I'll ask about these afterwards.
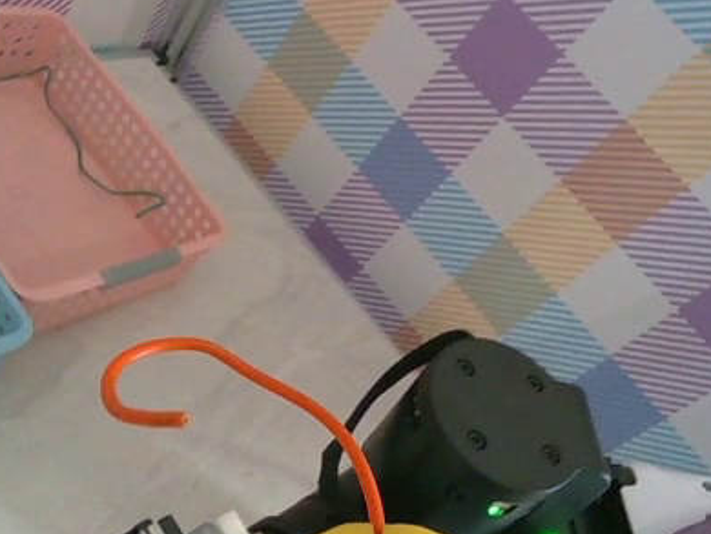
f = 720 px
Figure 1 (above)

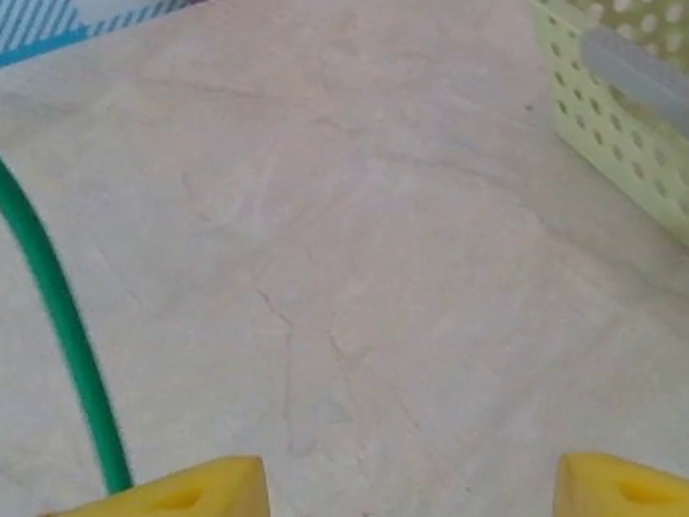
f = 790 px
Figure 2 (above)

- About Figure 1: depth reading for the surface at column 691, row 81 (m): 0.64
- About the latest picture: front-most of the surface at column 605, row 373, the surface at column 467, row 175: surface at column 605, row 373
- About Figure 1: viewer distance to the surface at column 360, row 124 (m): 0.85
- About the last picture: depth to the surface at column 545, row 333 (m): 0.29
